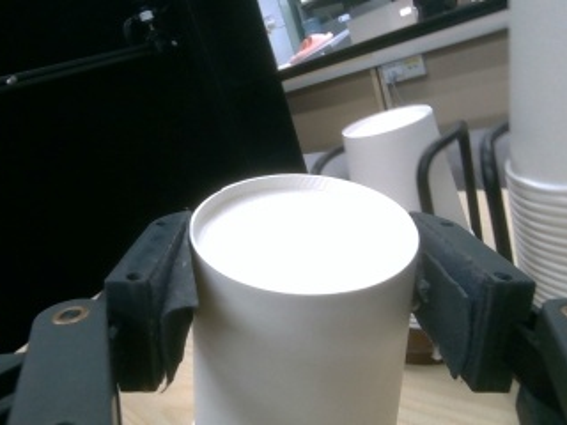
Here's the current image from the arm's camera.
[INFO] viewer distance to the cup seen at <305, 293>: 7.2 centimetres
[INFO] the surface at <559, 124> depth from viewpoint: 16.2 centimetres
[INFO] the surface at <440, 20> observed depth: 104.4 centimetres
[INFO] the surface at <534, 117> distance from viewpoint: 17.1 centimetres
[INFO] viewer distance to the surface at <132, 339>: 6.8 centimetres
